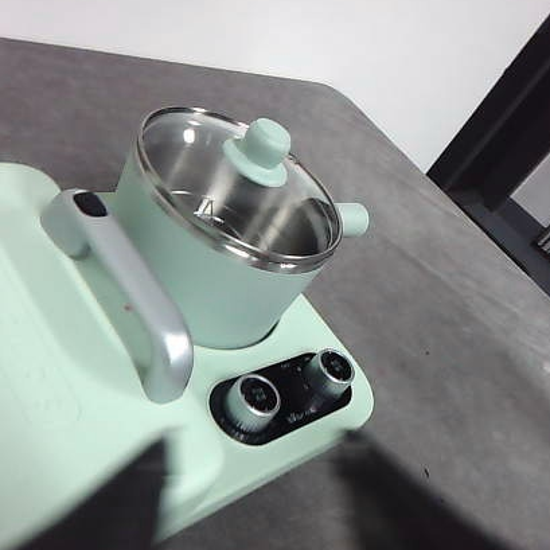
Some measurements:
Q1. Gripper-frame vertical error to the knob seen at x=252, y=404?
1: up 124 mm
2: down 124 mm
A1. 2

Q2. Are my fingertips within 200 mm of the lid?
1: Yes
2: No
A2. 2

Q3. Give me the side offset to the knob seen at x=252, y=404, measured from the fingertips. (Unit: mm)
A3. left 5 mm

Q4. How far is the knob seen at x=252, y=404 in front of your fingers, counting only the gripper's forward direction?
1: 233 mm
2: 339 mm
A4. 1

